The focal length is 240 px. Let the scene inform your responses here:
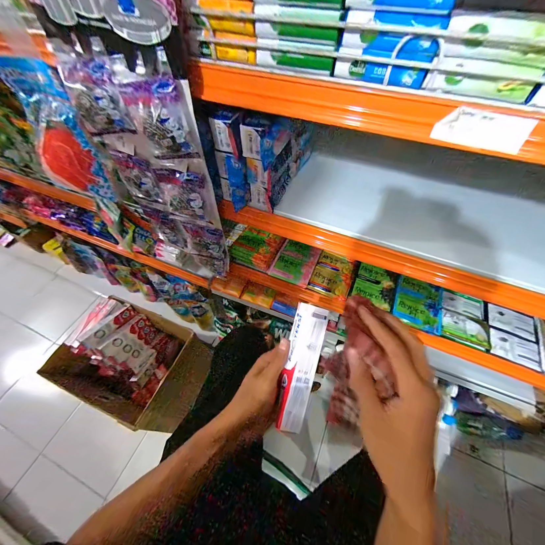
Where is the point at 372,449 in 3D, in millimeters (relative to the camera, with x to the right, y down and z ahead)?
(95, 169, 229)

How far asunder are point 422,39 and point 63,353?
0.986 m

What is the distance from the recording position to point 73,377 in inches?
28.04

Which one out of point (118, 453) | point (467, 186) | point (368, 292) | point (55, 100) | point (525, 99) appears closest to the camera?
point (525, 99)

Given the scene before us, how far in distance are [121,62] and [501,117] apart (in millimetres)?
407

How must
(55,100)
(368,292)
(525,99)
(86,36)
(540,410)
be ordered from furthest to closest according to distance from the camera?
(540,410) → (368,292) → (55,100) → (86,36) → (525,99)

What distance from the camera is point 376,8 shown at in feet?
0.689

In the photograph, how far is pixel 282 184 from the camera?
42.3 cm

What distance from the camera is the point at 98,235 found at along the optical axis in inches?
32.57

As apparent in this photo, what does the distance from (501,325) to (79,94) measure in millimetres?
829

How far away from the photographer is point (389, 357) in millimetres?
232

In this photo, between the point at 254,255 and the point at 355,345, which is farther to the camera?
the point at 254,255

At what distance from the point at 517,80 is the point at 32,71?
58.9cm

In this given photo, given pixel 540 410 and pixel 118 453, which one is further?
pixel 118 453

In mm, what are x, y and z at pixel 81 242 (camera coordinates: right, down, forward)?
(-824, -131, 1038)

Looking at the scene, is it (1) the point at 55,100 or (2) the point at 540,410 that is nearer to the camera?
(1) the point at 55,100

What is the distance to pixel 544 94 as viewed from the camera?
20.4cm

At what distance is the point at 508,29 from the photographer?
19.0cm

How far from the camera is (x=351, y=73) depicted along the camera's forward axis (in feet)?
0.810

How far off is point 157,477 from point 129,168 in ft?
1.523

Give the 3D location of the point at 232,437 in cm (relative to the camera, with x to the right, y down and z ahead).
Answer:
(-5.2, 21.3, 31.2)

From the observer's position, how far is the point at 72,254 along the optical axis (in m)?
1.132

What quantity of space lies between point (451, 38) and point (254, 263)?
0.439 m
